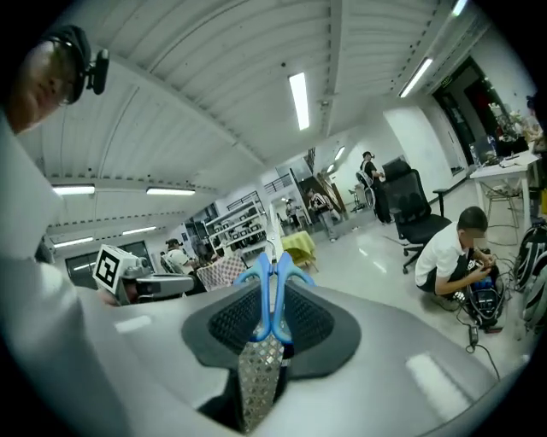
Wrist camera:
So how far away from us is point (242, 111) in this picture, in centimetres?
about 167.0 cm
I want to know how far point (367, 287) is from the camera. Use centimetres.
about 118.7 cm
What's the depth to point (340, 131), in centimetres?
about 298.4 cm
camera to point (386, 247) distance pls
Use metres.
about 1.635 m
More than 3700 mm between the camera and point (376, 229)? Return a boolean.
false
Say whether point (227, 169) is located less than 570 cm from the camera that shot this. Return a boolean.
true
